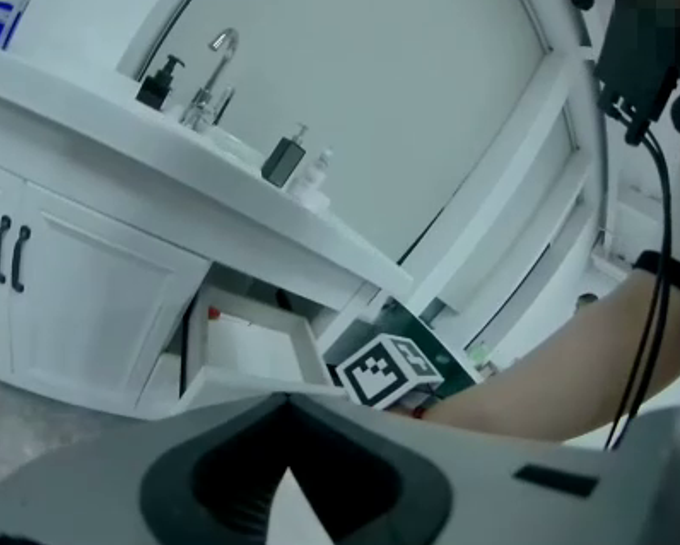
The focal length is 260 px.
Give me the depth of the surface at (458, 82). [metres] Leave out the unit.
1.099
Give an estimate of the distance between the surface at (156, 330) and the surface at (294, 233). [metres] Leave out the unit.
0.303
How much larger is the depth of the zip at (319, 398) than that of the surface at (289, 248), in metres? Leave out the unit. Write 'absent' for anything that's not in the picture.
absent
how far away is the faucet at (204, 93) from the camera in this shot
[metres] Leave out the unit. Write 'absent' for anything that's not in the picture.
0.511
